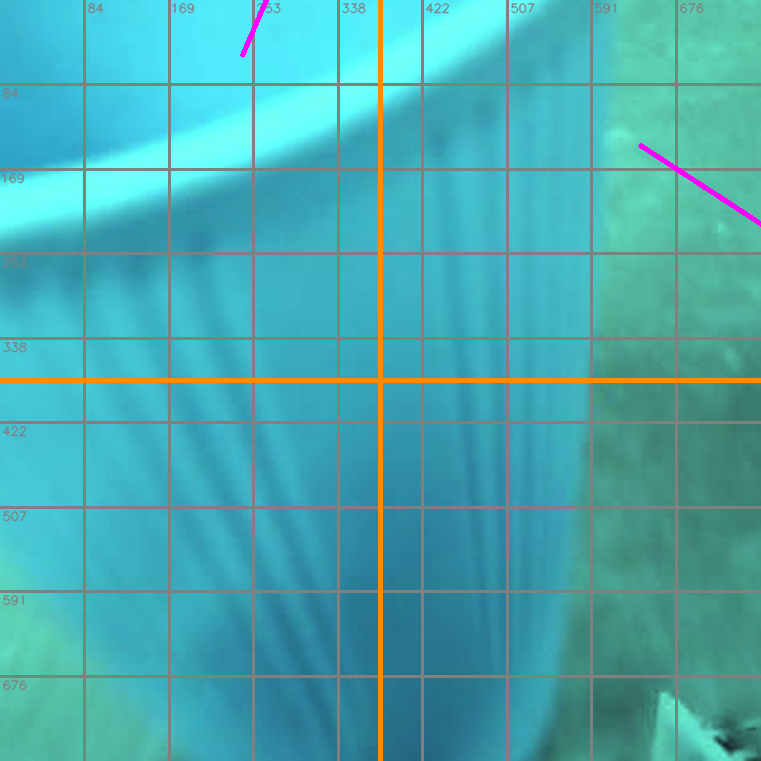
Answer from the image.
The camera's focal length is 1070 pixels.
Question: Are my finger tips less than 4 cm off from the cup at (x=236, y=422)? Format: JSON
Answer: {"answer": false}

